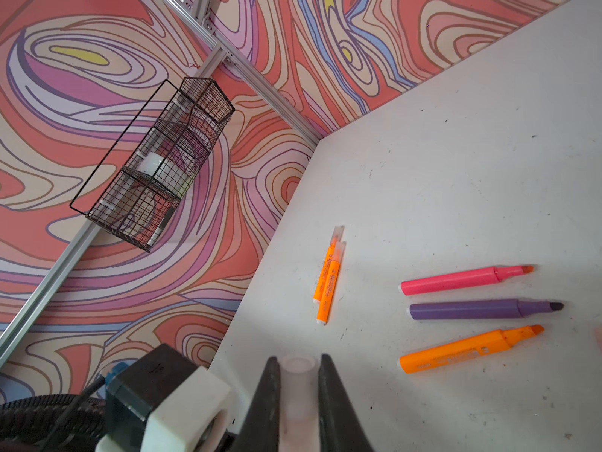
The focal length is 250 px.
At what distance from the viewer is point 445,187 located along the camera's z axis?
0.343 meters

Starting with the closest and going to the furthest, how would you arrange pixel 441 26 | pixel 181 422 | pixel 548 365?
pixel 181 422 → pixel 548 365 → pixel 441 26

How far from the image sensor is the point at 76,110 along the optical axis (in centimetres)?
54.6

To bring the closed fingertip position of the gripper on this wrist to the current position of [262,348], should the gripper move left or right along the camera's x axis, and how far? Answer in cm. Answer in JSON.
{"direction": "left", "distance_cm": 7.0}

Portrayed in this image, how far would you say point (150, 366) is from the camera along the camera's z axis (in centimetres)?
11.4

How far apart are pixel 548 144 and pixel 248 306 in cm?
57.8

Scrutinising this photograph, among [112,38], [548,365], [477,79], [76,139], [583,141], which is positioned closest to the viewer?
[548,365]

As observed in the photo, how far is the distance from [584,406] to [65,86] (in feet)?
2.903

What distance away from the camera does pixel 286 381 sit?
0.256 ft

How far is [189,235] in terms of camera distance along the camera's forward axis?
2.176 ft

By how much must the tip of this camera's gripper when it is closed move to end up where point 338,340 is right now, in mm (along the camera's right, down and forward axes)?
(54, 97, 254)

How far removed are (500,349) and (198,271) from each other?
0.637m

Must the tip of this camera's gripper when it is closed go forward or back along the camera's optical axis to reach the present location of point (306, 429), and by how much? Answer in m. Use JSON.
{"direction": "back", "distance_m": 0.031}

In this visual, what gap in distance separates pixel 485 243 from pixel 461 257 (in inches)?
1.04

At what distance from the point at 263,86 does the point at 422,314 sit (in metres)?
0.735

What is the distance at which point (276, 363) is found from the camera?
85 mm

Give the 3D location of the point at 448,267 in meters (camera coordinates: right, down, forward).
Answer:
(0.164, 0.043, 0.284)

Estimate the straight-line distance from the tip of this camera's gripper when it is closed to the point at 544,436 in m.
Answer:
0.203

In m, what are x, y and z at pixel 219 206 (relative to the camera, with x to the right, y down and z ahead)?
(-0.229, -0.051, 0.707)

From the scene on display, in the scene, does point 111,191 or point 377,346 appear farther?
point 111,191

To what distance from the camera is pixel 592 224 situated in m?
0.212

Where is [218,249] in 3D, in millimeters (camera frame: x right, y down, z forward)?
(-230, 62, 700)

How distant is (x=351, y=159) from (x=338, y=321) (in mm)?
354

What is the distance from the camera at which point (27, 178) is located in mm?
502

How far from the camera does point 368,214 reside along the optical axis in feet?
1.445

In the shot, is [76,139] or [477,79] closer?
[477,79]

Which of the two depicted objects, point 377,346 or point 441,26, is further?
point 441,26
